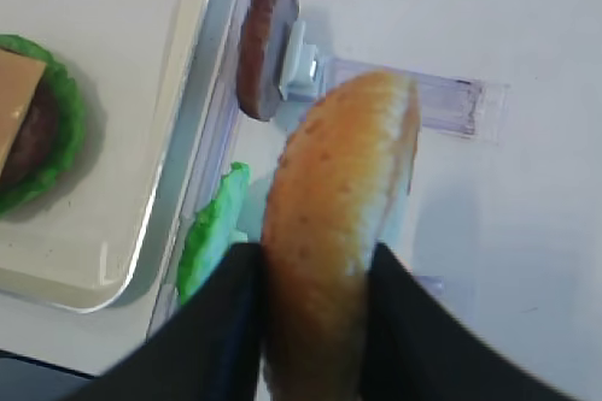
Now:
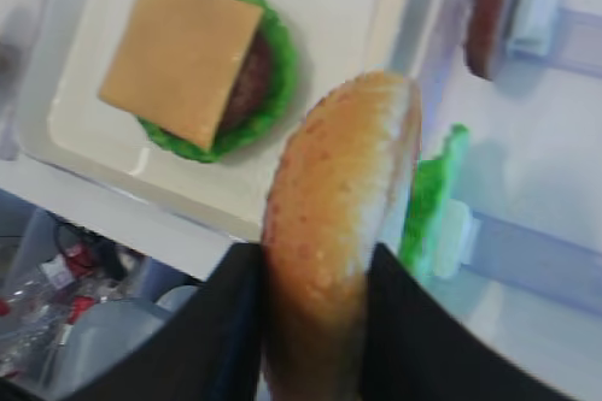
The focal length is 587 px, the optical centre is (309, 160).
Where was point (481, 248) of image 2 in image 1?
hidden
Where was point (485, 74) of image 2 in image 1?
[258, 116]
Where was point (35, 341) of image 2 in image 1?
out of view
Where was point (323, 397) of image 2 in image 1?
moved
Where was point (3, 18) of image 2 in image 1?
out of view
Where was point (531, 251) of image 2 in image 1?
hidden
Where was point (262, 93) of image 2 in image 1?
[48, 145]
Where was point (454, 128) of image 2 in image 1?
[232, 166]
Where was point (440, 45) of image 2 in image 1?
[227, 91]
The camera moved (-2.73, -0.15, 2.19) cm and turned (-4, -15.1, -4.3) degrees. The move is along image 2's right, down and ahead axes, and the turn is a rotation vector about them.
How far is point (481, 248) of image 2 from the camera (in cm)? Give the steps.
Same point in image 1: hidden, so can't triangulate
Depth by eye ≈ 33.7 cm
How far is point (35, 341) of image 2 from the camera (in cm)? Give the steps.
Same point in image 1: out of view, so can't triangulate
Depth by eye ≈ 109.6 cm
